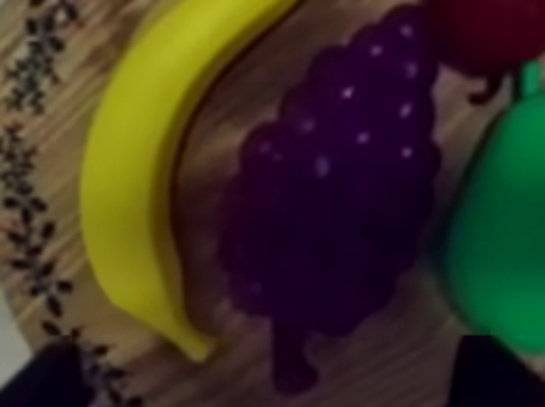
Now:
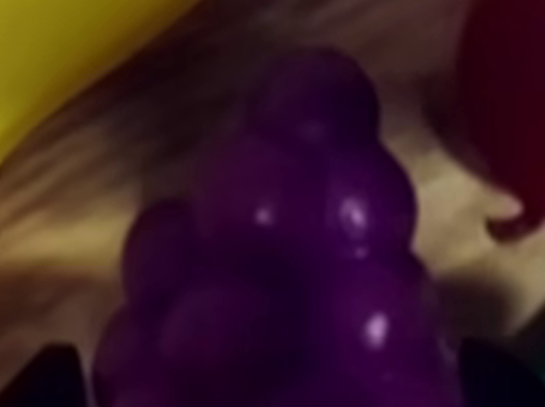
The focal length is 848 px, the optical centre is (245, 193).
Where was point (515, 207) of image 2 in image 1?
[482, 86]
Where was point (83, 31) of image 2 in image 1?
[256, 1]
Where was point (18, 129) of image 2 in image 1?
[225, 53]
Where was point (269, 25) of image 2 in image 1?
[343, 7]
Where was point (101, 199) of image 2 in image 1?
[264, 109]
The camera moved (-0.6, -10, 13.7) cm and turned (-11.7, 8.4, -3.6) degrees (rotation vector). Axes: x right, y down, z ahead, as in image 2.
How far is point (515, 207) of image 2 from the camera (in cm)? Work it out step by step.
Same point in image 1: (482, 86)
Lens distortion: too large to triangulate
Depth ≈ 16.1 cm
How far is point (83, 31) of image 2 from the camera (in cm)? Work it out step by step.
Same point in image 1: (256, 1)
Lens distortion: small
With the camera's turn undone = (256, 1) rotated by (11.7, -8.4, 3.6) degrees = (146, -198)
Parallax in y = -198 - 31 = -229 px
Pixels from centre = -198 - 193 = -391 px
Depth = (focal length · move down - pixels from centre · move ahead) / parallax = (848 · (-10) - (-391) · 13.7) / (-229) = (-8480 - (-5356.7)) / (-229) = -3123.3 / (-229) = 13.6 cm
